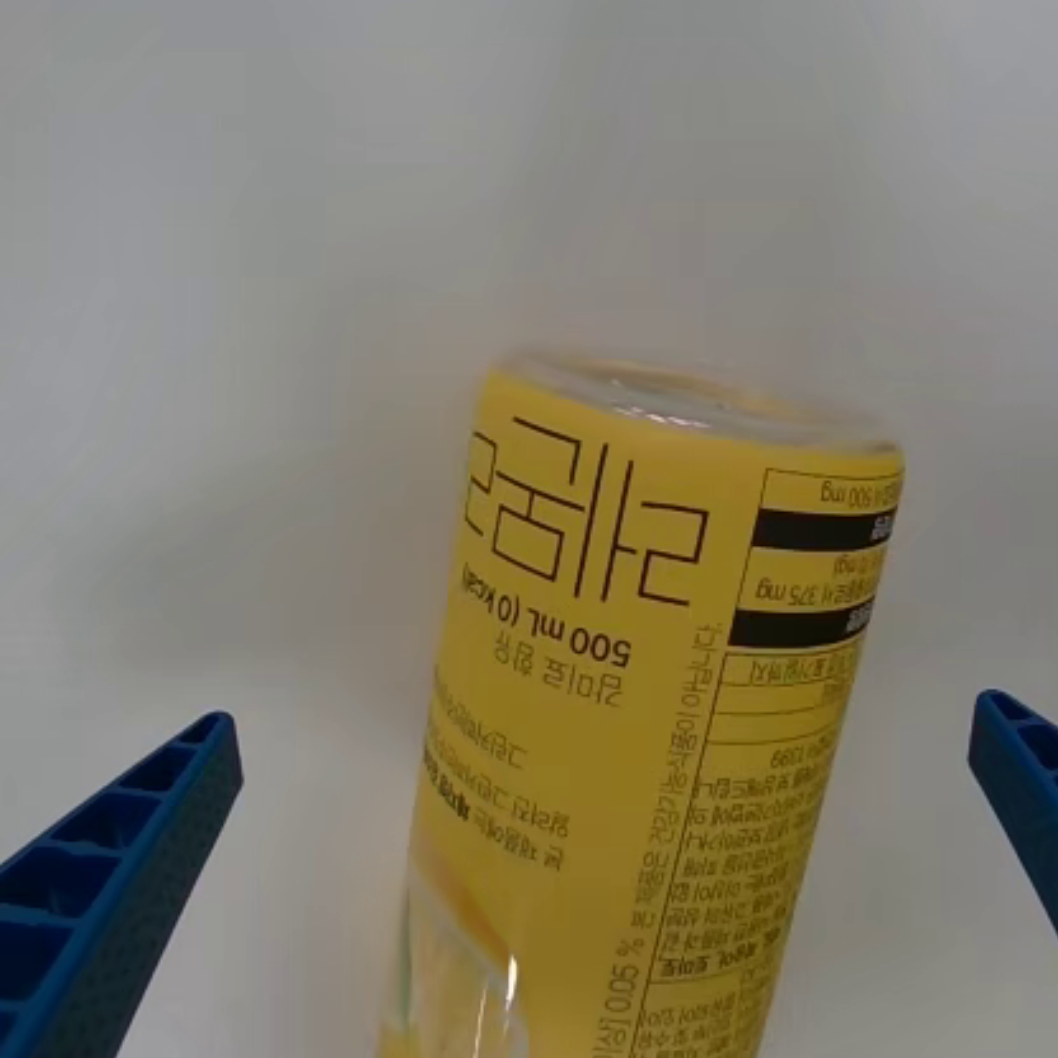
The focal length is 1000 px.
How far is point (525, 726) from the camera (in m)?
0.13
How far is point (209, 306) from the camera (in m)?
0.16
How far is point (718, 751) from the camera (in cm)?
12.8
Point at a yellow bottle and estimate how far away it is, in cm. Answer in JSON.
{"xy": [647, 820], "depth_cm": 12.9}
